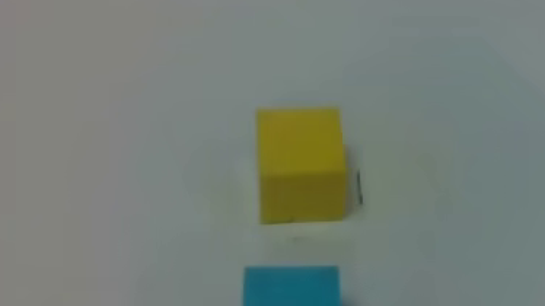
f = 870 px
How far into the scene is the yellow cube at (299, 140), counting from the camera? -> Estimated at 39.5 centimeters.
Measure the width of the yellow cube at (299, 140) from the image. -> Something like 3.8 centimeters.
